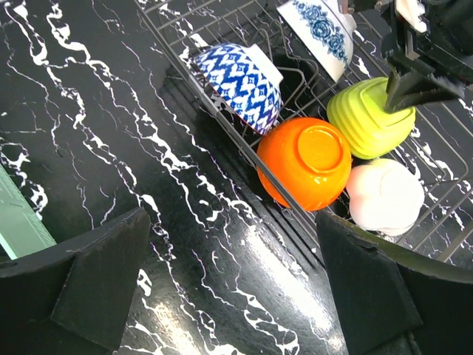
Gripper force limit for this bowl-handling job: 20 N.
- The plain cream-white bowl seen at (384, 196) is how far from the camera? Roughly is fine. Don't use digits.
- Thirteen inches.
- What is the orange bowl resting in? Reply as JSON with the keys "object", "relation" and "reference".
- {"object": "orange bowl", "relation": "in", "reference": "wire dish rack"}
- Estimate the shiny orange bowl seen at (307, 163)'s real width, not how big it looks in the image. Roughly is fine. Don't use digits.
- Four inches.
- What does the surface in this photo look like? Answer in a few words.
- Black with white marble-like veins
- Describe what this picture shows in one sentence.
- Several colourful bowls sit in a metal wire rack on a black, white-veined surface, with dark gripper fingers at the bottom of the view and another dark mechanical part at the upper right.
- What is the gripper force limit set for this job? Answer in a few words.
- 20 N
